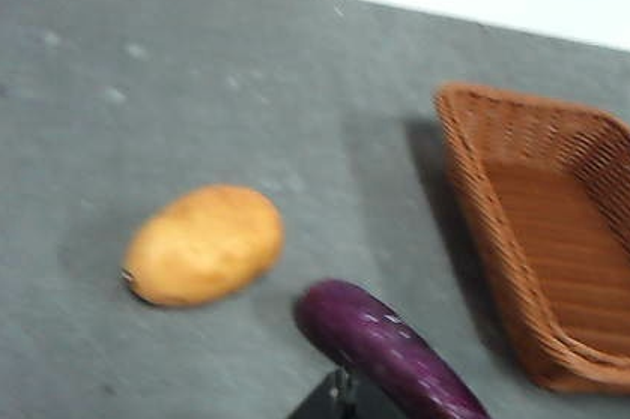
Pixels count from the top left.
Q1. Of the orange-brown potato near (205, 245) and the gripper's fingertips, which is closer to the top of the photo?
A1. the orange-brown potato near (205, 245)

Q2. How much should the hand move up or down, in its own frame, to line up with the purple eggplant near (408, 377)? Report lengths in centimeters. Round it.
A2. down 12

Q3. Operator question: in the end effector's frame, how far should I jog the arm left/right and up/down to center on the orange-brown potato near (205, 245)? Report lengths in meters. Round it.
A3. left 0.07, down 0.05

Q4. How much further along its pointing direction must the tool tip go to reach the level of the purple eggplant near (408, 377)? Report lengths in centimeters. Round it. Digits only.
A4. 20

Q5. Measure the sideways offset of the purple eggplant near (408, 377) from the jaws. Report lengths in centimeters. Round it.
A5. right 3

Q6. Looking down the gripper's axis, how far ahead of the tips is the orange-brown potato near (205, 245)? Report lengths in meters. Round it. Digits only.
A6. 0.22

